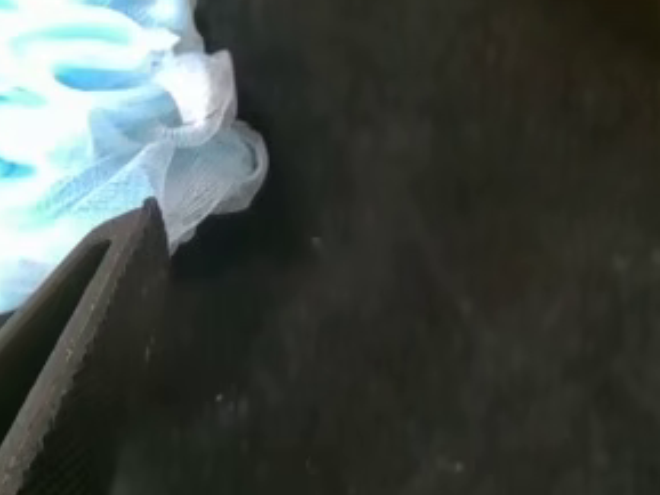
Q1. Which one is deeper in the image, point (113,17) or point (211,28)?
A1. point (211,28)

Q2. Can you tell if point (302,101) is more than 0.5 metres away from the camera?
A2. no

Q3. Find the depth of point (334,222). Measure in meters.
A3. approximately 0.277 metres

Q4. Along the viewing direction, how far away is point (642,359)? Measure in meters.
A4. approximately 0.239 metres

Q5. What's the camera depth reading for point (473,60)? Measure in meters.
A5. approximately 0.266 metres

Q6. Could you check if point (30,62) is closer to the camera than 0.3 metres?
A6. yes

